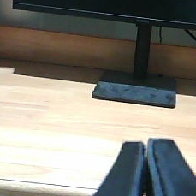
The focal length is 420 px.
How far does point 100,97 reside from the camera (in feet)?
2.838

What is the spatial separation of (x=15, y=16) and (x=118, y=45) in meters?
0.274

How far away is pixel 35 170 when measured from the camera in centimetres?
60.5

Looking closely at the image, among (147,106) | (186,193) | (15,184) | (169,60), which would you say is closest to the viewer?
(186,193)

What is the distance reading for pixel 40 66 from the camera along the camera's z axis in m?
1.041

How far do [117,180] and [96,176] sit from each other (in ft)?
1.697

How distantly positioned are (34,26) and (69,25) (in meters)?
0.089

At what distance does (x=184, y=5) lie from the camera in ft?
2.822

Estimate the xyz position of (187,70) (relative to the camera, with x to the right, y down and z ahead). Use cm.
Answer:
(22.0, -6.7, 102.6)

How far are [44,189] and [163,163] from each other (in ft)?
1.627

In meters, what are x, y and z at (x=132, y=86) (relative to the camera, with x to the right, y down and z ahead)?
(0.076, -0.024, 0.926)

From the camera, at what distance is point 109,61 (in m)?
1.045

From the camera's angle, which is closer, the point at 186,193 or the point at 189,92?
the point at 186,193

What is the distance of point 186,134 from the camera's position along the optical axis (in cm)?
73.6

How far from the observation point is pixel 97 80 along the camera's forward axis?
97.3cm

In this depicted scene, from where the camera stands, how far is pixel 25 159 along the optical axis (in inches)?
24.91

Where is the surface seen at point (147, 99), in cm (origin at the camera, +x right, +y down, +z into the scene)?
(10.2, 0.4, 85.9)

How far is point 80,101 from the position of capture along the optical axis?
85.1cm

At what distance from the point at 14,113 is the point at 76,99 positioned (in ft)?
0.433

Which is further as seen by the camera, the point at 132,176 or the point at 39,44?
the point at 39,44

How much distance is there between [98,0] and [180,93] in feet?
0.888

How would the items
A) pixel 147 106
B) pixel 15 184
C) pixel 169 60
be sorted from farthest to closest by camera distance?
pixel 169 60, pixel 147 106, pixel 15 184

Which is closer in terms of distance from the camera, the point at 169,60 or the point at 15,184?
the point at 15,184
